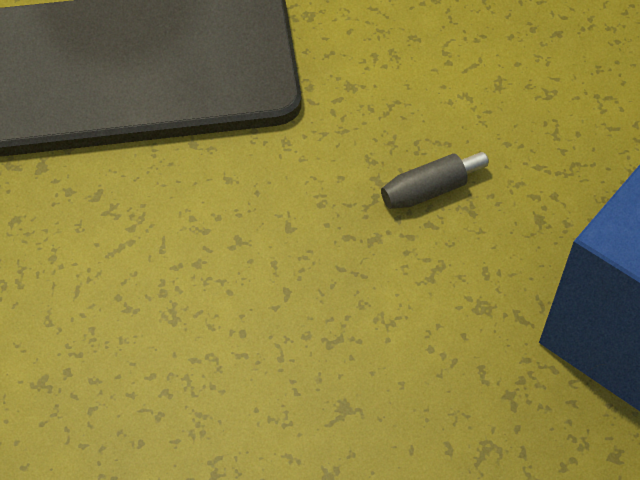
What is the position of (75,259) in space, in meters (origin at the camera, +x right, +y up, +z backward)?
(-0.082, -0.007, -0.343)

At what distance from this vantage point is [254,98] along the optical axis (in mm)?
372

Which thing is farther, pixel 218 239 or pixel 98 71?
pixel 98 71

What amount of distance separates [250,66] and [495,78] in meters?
0.093

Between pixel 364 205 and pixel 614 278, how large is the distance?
4.14 inches

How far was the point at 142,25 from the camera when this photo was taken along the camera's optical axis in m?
0.394

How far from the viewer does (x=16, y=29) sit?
39.4cm

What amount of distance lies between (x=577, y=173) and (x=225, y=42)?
14.0 cm

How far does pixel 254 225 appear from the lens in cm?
35.0

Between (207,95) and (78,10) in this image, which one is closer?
(207,95)

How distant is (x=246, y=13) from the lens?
39.7 cm

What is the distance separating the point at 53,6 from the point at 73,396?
0.167 metres

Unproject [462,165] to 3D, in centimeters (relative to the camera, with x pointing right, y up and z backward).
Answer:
(4.9, 2.6, -34.9)

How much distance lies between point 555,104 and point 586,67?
0.023 meters

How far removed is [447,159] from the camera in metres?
0.351

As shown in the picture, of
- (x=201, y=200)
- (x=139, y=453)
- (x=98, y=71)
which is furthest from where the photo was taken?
(x=98, y=71)

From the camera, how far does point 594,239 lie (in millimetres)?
274

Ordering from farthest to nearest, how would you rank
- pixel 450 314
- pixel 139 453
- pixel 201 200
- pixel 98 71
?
1. pixel 98 71
2. pixel 201 200
3. pixel 450 314
4. pixel 139 453

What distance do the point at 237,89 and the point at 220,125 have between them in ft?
0.052

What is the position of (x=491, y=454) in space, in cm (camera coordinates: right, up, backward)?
(5.1, -6.4, -30.2)

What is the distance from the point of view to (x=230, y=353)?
32.2 centimetres

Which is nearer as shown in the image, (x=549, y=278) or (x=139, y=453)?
(x=139, y=453)

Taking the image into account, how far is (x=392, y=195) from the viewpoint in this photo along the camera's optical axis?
345 millimetres
